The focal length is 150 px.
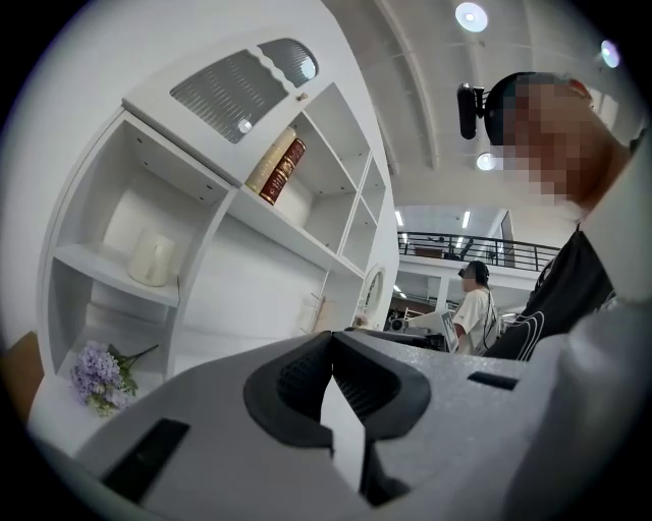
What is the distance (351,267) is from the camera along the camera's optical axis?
0.665 meters

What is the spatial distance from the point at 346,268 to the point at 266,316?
1.369 feet

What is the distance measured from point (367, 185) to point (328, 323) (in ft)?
2.901

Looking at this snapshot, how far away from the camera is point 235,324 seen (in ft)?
1.691

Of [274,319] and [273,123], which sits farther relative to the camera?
[274,319]

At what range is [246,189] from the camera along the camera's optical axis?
28.2 centimetres

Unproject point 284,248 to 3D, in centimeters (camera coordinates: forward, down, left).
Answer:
(67.2, -4.8, 19.1)

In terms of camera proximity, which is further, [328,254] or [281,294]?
[281,294]

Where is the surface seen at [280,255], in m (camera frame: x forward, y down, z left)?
(0.658, -0.016, 0.206)

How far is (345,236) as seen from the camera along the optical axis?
1.987 feet

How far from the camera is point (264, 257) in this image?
0.596 m

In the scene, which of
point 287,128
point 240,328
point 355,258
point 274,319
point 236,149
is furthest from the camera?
point 355,258

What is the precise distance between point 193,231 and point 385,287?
6.380 feet

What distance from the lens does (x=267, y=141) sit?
11.03 inches

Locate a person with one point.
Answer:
(474, 305)

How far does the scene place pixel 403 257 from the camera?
13.579 feet

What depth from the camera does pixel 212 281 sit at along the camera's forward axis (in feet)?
1.444

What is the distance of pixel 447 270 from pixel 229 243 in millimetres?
4600
